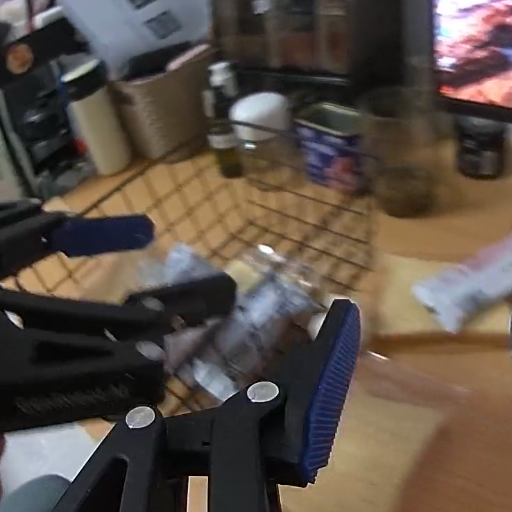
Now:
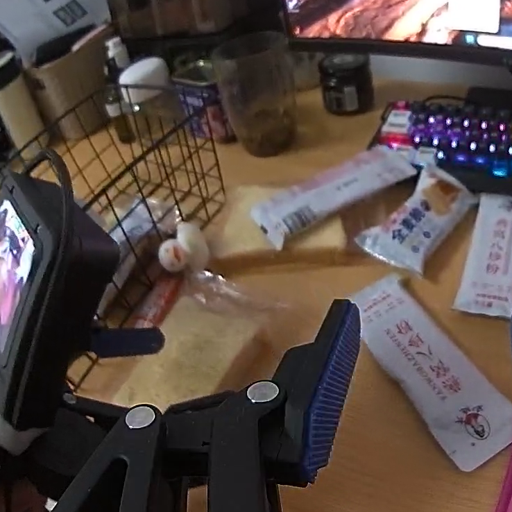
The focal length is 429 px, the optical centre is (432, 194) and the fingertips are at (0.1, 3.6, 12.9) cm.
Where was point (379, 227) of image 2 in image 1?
out of view
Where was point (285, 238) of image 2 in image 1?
[461, 322]
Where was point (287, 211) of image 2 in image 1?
[459, 293]
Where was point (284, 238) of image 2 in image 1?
[460, 322]
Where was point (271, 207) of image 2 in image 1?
[442, 287]
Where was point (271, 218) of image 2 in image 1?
[441, 299]
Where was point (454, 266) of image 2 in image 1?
out of view
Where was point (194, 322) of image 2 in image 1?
[365, 410]
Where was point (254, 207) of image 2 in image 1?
[419, 283]
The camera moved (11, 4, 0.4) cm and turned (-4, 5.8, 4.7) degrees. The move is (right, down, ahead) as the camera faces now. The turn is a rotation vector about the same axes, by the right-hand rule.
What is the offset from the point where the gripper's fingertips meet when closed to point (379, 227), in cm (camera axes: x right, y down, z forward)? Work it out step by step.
Match in image 1: out of view, so can't triangulate
Estimated depth ≈ 33.0 cm
Right of the camera = (x - centre x) × depth / focal length = (379 - 432) × 33.0 / 429 = -4.1 cm
Down from the camera = (y - centre y) × depth / focal length = (227 - 194) × 33.0 / 429 = 2.5 cm
Offset = (right, down, depth) - fingertips = (-4.1, 2.5, 33.0) - (0.1, 3.6, 12.9) = (-4.2, -1.1, 20.1) cm
If I closed now, would that point be between the fingertips? no
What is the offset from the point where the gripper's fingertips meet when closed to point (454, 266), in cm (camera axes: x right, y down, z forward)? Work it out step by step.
Match in image 1: out of view, so can't triangulate
Estimated depth ≈ 32.9 cm
Right of the camera = (x - centre x) × depth / focal length = (454 - 432) × 32.9 / 429 = 1.7 cm
Down from the camera = (y - centre y) × depth / focal length = (266 - 194) × 32.9 / 429 = 5.5 cm
Offset = (right, down, depth) - fingertips = (1.7, 5.5, 32.9) - (0.1, 3.6, 12.9) = (1.6, 1.9, 20.0) cm
If I closed now, would that point be between the fingertips? no
